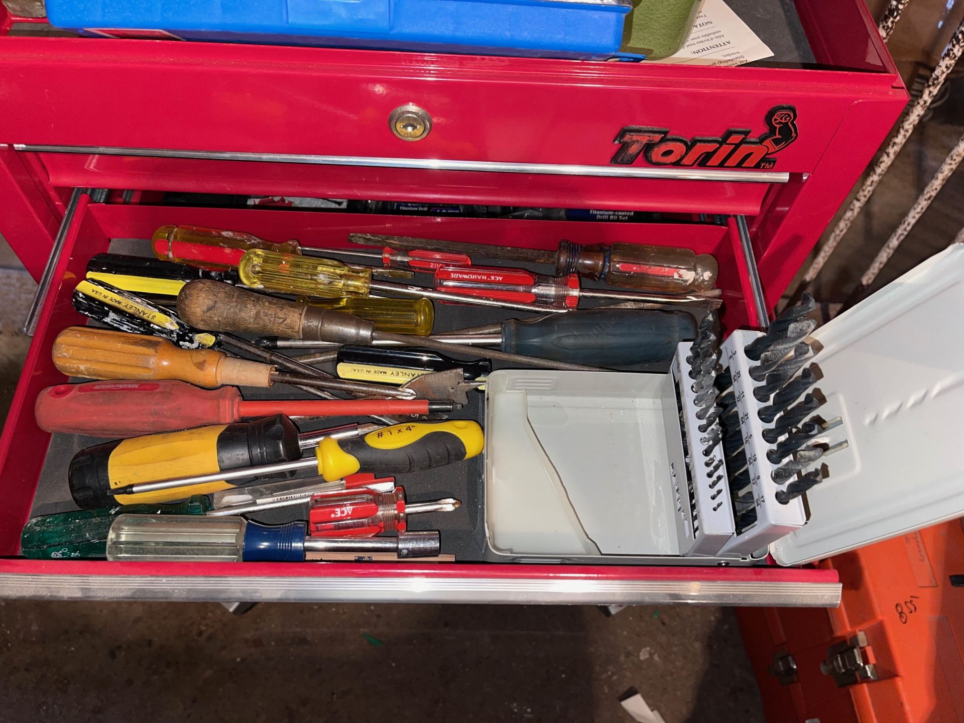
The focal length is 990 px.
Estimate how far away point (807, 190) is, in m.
0.53
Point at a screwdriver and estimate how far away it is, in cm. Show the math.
Position in the image: (443, 279)
Endpoints: (238, 272), (716, 303)
Size in the image = √((716 − 238)² + (303 − 272)²) = 479 px
Physical size ≈ 27.3 cm
Distance = focal length × physical size ÷ size in the image = 990 × 27.3 ÷ 479 = 56.4 cm
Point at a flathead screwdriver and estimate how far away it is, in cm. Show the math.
Position in the image: (563, 336)
Endpoints: (258, 343), (694, 332)
Size in the image = √((694 − 258)² + (343 − 332)²) = 436 px
Physical size ≈ 24.3 cm
Distance = focal length × physical size ÷ size in the image = 990 × 24.3 ÷ 436 = 55.2 cm
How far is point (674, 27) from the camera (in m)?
0.47
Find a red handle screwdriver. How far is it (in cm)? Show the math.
Position in the image: (190, 408)
Endpoints: (34, 408), (453, 405)
Size in the image = √((453 − 34)² + (408 − 405)²) = 419 px
Physical size ≈ 21.8 cm
Distance = focal length × physical size ÷ size in the image = 990 × 21.8 ÷ 419 = 51.5 cm
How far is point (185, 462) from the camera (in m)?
0.50
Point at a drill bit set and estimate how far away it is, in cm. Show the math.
Position in the image: (752, 433)
Endpoints: (735, 554), (787, 310)
Size in the image = √((787 − 735)² + (554 − 310)²) = 249 px
Physical size ≈ 12.1 cm
Distance = focal length × physical size ÷ size in the image = 990 × 12.1 ÷ 249 = 48.1 cm
